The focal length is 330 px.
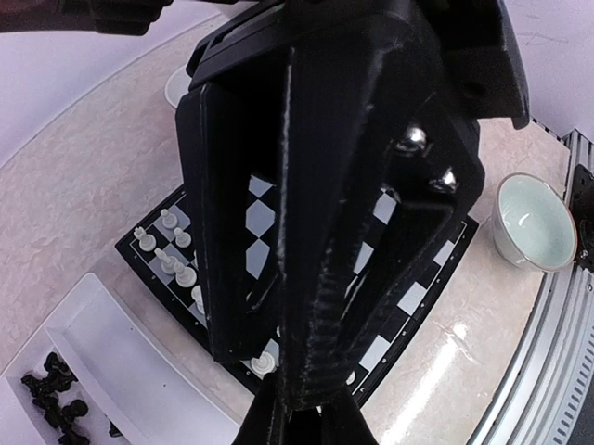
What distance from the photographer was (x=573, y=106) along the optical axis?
0.440m

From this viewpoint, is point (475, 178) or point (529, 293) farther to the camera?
point (529, 293)

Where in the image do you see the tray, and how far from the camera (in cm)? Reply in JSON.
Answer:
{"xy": [122, 372], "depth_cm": 25.8}

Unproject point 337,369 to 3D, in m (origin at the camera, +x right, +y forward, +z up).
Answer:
(0.009, 0.069, -0.033)

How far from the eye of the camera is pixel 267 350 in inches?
10.41

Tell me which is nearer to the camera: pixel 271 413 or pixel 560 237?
pixel 271 413

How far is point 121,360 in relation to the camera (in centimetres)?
26.3

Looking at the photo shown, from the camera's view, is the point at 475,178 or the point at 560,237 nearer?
the point at 475,178

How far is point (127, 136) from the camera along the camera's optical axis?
15.66 inches

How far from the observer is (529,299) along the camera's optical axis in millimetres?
307

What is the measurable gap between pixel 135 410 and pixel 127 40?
0.577 m

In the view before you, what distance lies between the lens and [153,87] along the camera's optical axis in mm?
448

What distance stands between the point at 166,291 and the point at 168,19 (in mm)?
524

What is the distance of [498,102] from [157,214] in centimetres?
32.7

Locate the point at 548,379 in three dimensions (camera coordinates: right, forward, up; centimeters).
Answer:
(27.7, 25.9, -17.3)

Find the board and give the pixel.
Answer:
(418, 288)

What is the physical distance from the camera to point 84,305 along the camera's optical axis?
0.923 feet

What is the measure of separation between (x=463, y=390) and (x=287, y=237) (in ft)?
1.009

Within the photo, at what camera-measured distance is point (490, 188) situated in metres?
0.378
